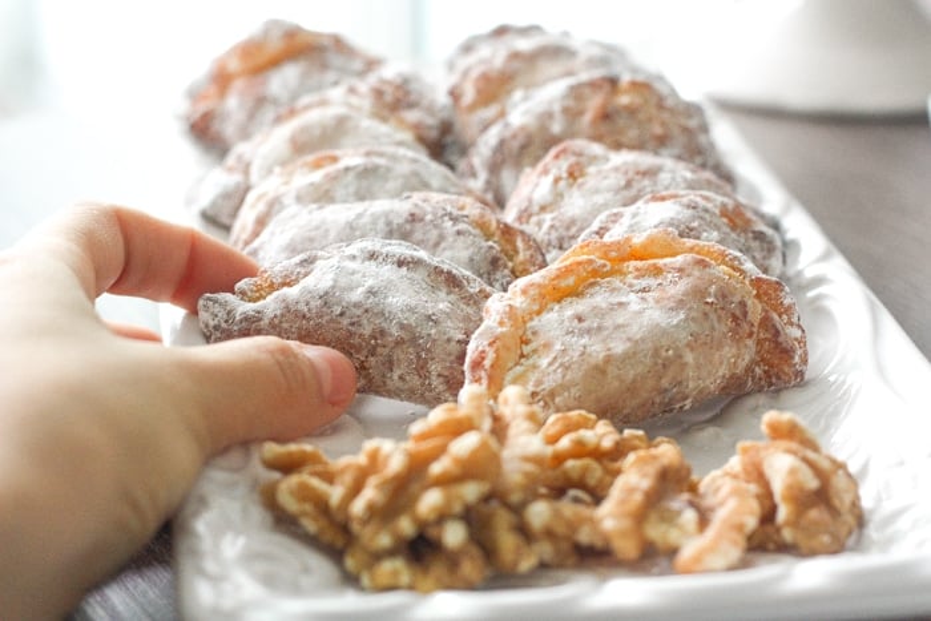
What's the span of the crescent-shaped pastry @ (639, 329) along its longest direction? Report lengths in m.
0.073 m
If I'm looking through this camera, how far away is the crescent-shaped pastry @ (639, 329)? Report lengths in m.
0.442 m
